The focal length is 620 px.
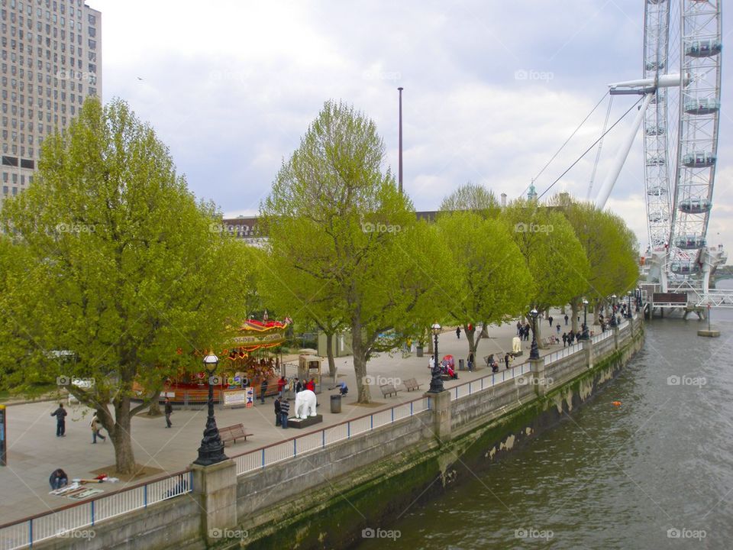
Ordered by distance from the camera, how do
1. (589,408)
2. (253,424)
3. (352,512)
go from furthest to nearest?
1. (589,408)
2. (253,424)
3. (352,512)

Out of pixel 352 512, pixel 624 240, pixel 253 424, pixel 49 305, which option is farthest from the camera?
pixel 624 240

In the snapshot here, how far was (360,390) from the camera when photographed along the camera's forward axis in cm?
2575

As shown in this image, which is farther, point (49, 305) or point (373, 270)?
point (373, 270)

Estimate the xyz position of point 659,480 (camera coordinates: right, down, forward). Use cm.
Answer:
(1085, 760, 2289)

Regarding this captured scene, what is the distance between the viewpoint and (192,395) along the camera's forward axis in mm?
25719

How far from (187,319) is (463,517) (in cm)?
1073

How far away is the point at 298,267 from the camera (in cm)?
2580

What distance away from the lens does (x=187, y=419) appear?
2341cm

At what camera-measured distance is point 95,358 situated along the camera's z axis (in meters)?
15.1

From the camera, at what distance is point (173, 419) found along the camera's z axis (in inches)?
923

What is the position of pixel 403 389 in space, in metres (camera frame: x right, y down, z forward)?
(1.72, 5.29, 28.64)

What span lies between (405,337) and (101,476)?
14.5 meters

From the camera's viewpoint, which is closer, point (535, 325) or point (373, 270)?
point (373, 270)

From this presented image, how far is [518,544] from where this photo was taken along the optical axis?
58.2 ft

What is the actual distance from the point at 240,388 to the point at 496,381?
1141cm

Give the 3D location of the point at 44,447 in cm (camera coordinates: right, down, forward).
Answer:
(-1009, 540, 1936)

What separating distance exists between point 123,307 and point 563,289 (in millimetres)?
39237

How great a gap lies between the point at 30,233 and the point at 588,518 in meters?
18.2

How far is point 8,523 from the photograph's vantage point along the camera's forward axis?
10.7 metres

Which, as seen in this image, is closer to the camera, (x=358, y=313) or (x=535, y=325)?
(x=358, y=313)

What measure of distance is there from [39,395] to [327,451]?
7500 mm

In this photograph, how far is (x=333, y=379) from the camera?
3216 cm
